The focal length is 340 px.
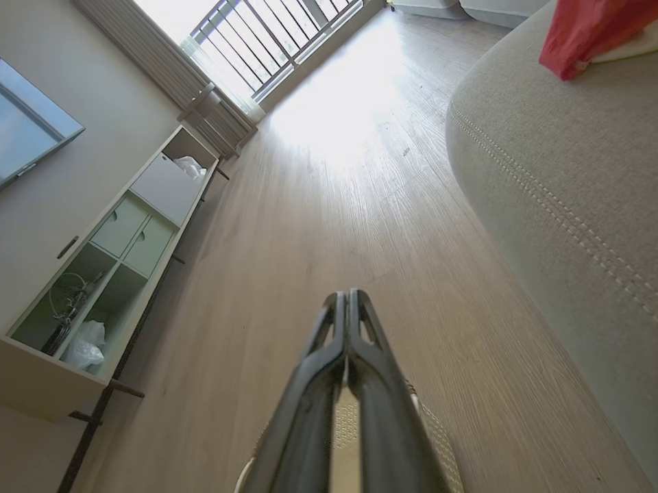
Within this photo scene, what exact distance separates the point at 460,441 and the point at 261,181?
5.825 feet

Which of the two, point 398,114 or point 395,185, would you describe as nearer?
point 395,185

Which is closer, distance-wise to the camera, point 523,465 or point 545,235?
point 545,235

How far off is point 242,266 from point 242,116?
6.937 ft

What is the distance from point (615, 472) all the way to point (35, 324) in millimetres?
1682

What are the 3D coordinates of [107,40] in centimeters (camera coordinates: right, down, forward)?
(-182.9, -170.1, 281.2)

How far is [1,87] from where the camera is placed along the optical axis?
1.770 m

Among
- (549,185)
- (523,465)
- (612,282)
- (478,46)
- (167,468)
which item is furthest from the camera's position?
(478,46)

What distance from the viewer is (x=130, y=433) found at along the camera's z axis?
3.919ft

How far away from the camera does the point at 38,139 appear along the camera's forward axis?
1.788 meters

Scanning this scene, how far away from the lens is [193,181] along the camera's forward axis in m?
2.186

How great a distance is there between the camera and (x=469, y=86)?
387 mm

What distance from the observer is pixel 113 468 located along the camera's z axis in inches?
44.74

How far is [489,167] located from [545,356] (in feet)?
1.063

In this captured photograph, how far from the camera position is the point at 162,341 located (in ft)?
4.963

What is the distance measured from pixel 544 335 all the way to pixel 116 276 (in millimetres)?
1621

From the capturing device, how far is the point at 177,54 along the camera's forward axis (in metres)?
2.872

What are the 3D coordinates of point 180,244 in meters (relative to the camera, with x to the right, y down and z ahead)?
(-1.013, -0.009, 2.374)

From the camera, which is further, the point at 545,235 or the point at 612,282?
the point at 545,235

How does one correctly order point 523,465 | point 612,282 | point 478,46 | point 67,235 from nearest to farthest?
point 612,282 → point 523,465 → point 478,46 → point 67,235

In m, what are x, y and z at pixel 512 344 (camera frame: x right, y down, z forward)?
(0.288, 0.154, 0.519)

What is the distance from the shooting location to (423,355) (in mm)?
610

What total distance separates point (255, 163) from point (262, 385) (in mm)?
1812
